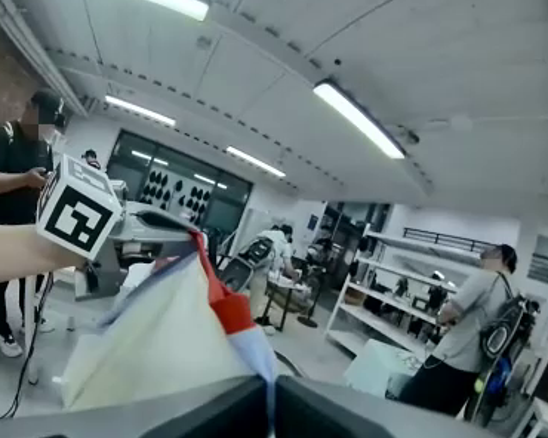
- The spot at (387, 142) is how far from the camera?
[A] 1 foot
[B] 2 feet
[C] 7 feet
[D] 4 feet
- C
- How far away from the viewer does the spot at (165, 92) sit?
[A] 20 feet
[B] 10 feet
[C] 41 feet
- B
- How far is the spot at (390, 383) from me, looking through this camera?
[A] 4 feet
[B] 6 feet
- A
